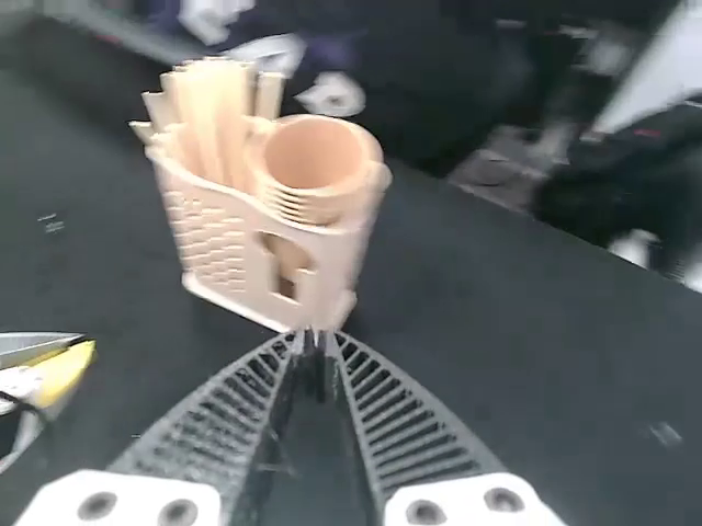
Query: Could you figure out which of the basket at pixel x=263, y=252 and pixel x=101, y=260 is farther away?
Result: Pixel x=101, y=260
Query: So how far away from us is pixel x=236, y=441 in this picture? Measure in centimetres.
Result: About 8.8 centimetres
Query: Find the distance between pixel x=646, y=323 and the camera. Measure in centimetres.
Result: About 44.8 centimetres
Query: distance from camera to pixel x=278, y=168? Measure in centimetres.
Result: About 33.2 centimetres
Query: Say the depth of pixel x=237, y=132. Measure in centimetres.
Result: About 36.6 centimetres
